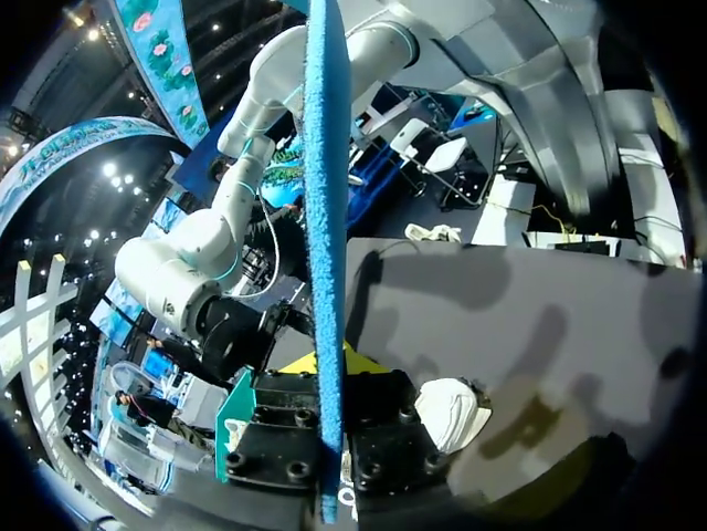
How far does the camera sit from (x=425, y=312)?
1.563 feet

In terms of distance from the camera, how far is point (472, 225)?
5.127 feet

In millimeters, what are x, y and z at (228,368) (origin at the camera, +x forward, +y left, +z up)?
(203, 121, -107)

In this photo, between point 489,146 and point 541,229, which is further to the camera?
point 489,146

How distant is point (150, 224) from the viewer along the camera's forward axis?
4.503 m

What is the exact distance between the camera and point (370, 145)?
97.60 inches

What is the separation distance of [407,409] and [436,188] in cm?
246.5

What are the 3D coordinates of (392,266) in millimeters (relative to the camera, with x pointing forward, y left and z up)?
(678, -138, -3)

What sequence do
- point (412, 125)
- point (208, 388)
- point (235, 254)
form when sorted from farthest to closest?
1. point (208, 388)
2. point (412, 125)
3. point (235, 254)

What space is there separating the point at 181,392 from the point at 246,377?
5.176 meters

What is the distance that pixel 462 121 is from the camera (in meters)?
0.891

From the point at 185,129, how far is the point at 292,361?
5655mm

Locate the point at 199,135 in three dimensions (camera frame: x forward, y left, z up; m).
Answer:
(4.190, 3.530, 3.116)

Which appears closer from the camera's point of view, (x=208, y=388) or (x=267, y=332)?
(x=267, y=332)

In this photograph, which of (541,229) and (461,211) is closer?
(541,229)

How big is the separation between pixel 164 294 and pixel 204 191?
2085 mm

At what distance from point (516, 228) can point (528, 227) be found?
0.150ft

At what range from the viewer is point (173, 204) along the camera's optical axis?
472.4cm

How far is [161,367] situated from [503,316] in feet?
22.058

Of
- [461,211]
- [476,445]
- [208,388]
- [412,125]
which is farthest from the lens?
[208,388]

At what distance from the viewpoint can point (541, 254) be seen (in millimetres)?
312

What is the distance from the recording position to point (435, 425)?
0.223 m

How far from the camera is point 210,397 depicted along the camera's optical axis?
359.2cm
